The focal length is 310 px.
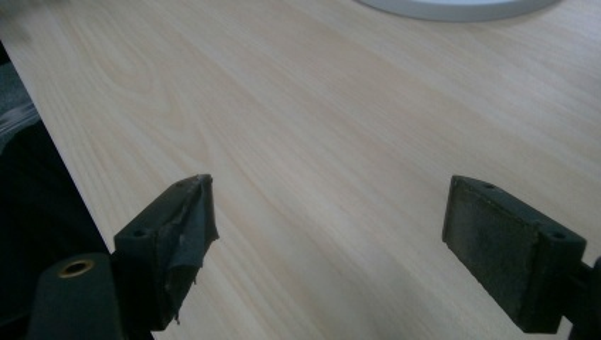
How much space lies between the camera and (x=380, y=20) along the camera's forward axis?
0.22m

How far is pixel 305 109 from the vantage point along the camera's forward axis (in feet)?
0.60

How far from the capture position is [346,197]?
152mm

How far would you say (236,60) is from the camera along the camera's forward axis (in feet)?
0.69

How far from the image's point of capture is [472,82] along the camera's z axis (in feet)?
0.60

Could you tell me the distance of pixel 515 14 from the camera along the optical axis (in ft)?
0.69

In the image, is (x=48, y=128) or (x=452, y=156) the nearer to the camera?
(x=452, y=156)

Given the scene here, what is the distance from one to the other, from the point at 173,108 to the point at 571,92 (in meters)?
0.23

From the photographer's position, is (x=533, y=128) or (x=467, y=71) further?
(x=467, y=71)

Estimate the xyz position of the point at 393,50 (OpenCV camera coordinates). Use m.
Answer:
(0.061, -0.079, 0.202)

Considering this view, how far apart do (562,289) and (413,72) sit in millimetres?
151

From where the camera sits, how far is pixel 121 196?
16.5 cm

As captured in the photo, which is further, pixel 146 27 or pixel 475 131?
pixel 146 27

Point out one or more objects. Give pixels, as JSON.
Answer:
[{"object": "rack", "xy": [455, 10]}]

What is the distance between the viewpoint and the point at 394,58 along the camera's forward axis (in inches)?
7.78

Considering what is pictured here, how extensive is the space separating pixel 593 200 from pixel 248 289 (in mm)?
160

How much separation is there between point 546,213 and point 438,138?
0.192ft

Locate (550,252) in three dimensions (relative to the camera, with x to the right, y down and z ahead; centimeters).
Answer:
(5.2, 1.7, 6.4)
